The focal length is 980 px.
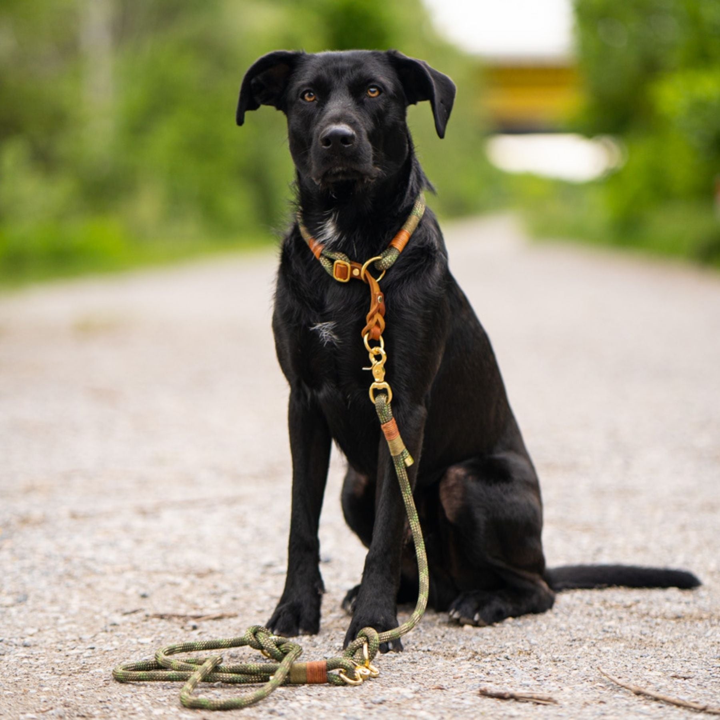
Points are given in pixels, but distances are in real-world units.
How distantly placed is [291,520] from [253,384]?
476 cm

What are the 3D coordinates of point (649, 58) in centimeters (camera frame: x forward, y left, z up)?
(2214, -655, 683)

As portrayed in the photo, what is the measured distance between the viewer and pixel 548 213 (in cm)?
3209

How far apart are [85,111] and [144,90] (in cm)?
1315

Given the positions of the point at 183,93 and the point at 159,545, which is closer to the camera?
the point at 159,545

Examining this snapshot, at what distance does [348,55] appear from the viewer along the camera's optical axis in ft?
9.99

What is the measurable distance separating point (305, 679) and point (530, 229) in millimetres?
32073

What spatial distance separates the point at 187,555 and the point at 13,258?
1336 centimetres

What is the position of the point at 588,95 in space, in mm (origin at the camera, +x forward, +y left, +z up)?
(23906, -5590, 6470)

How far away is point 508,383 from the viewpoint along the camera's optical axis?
7676 mm

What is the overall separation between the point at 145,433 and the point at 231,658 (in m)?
3.50

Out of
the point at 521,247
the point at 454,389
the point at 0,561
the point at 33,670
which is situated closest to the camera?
the point at 33,670

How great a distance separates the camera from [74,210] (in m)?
20.3

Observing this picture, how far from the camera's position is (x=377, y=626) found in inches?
110

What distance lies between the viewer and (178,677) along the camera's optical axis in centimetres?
250

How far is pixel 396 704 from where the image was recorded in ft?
7.77

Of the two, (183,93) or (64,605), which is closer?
(64,605)

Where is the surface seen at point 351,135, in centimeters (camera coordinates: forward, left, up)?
(283, 2, 65)

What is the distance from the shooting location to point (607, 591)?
3.40 metres

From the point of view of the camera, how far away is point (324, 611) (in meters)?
3.29

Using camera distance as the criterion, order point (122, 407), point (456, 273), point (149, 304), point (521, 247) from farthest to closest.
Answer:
point (521, 247)
point (456, 273)
point (149, 304)
point (122, 407)

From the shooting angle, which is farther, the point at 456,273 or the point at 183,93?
the point at 183,93

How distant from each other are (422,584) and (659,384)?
523 centimetres
